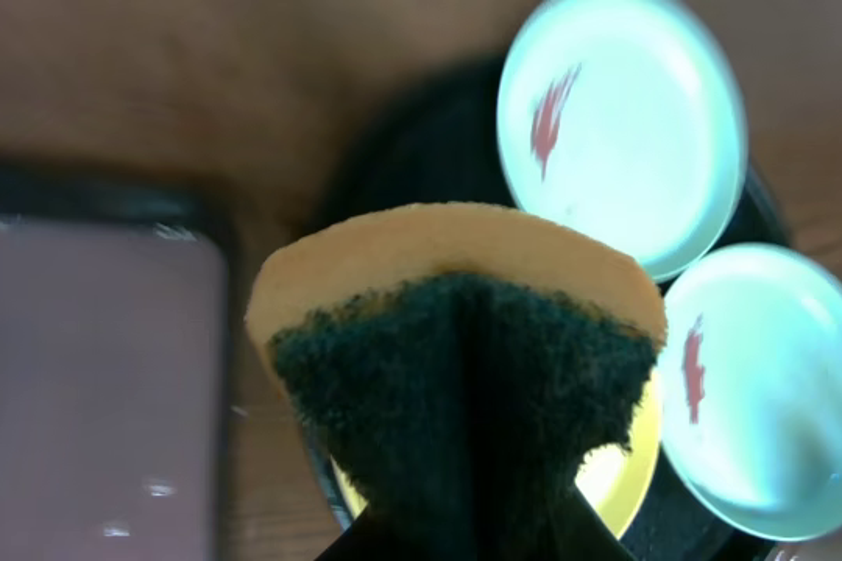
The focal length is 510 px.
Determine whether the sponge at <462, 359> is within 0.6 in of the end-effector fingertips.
no
